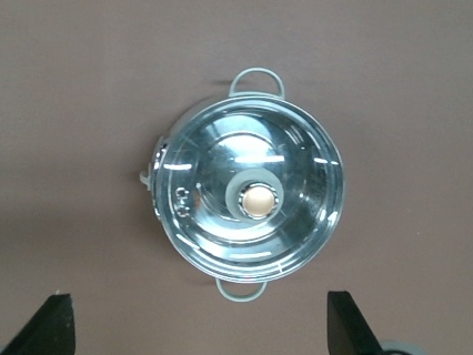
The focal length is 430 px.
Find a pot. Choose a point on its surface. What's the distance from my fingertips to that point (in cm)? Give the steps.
Where the fingertips would meet: pixel (200, 300), depth ≈ 16.4 cm
Pot: pixel (244, 178), depth ≈ 51.3 cm
Forward = object depth − fingertip depth = 51.3 − 16.4 = 34.9 cm
Right of the fingertips ≈ 2.9 cm
Down from the fingertips ≈ -1.9 cm
Total distance = √(forward² + right² + down²) = √(34.9² + 2.9² + (-1.9)²) = 35.1 cm
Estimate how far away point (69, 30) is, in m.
0.632
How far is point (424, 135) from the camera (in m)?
0.706
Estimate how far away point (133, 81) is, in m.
0.649
